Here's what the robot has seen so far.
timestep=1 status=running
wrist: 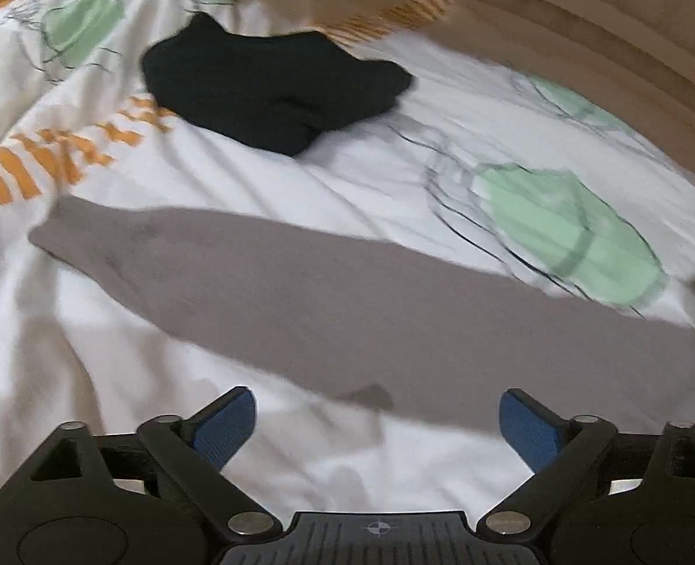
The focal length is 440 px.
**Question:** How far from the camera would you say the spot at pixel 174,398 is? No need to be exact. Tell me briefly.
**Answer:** Roughly 7 inches.

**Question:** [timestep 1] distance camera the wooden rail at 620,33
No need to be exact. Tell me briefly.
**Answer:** Around 30 inches.

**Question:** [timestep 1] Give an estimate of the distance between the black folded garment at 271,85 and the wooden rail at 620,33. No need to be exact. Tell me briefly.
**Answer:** Somewhere around 37 inches.

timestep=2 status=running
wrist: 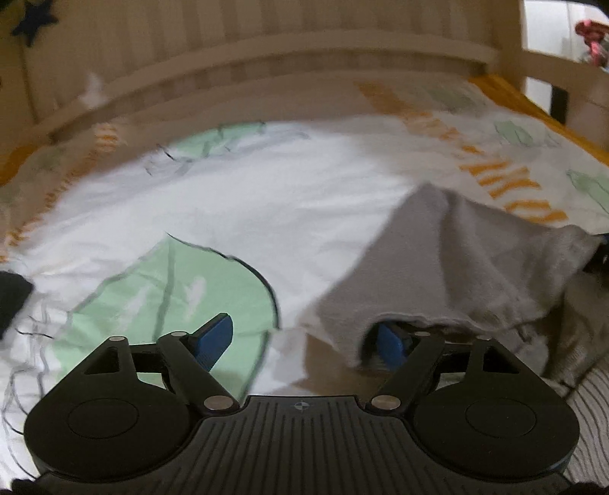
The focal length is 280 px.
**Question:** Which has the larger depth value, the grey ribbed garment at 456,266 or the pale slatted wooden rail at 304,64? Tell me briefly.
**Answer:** The pale slatted wooden rail, it's more distant.

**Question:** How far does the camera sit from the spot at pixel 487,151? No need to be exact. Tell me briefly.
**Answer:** I'd say 14 inches.

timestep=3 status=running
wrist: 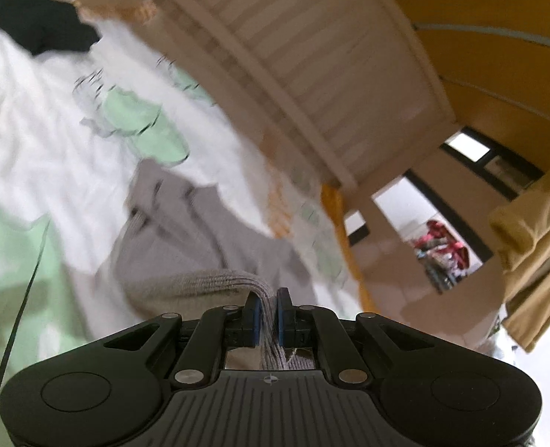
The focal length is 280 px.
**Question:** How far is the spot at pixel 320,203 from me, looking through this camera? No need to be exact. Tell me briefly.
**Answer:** It's about 49 inches away.

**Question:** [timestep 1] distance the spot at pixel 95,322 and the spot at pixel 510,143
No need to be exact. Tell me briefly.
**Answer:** 19 inches

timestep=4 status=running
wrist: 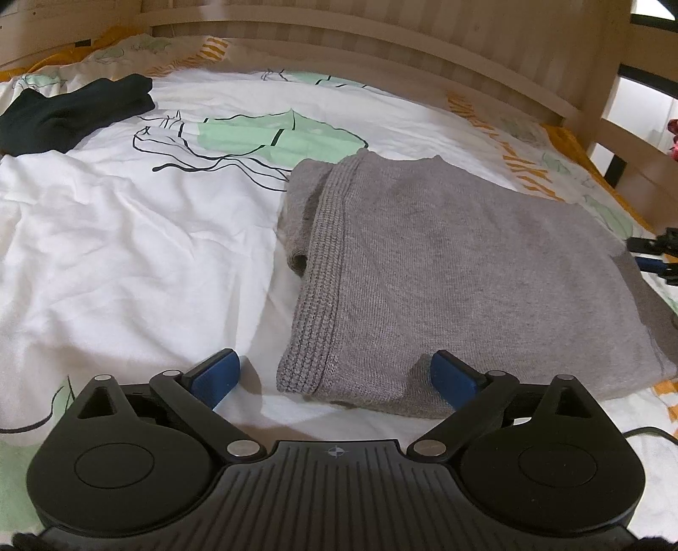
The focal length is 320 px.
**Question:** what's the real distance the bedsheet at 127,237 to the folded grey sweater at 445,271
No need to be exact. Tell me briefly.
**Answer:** Roughly 7 inches.

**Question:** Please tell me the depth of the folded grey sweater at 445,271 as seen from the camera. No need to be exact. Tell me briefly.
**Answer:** Approximately 7 inches.

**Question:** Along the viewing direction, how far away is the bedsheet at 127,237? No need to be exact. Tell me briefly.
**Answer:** 6 inches, roughly.

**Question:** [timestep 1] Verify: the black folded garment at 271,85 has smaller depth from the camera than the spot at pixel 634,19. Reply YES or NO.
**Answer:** YES

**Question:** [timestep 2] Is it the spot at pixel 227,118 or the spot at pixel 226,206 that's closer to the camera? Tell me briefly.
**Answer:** The spot at pixel 226,206 is nearer the lens.

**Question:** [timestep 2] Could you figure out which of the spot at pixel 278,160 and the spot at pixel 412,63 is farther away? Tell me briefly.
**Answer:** My answer is the spot at pixel 412,63.

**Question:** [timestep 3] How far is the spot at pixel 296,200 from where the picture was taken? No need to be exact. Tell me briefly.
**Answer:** It's roughly 40 inches from the lens.

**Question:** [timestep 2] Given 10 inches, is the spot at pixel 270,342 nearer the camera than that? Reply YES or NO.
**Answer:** YES

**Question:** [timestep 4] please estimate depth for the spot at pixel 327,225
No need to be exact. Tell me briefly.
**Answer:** It's 7 inches away.

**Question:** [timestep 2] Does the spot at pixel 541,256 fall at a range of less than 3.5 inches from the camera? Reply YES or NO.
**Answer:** NO

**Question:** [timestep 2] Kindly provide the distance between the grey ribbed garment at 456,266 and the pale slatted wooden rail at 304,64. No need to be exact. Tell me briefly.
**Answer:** Just about 31 inches.

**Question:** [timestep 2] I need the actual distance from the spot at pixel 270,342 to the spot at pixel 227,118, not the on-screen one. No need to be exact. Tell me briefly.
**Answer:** About 22 inches apart.

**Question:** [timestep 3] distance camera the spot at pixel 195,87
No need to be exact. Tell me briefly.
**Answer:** Its depth is about 31 inches.

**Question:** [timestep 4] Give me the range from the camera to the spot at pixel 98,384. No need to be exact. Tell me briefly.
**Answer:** Estimated at 3 inches.

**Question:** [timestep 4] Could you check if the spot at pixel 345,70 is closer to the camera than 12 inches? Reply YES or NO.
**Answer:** NO

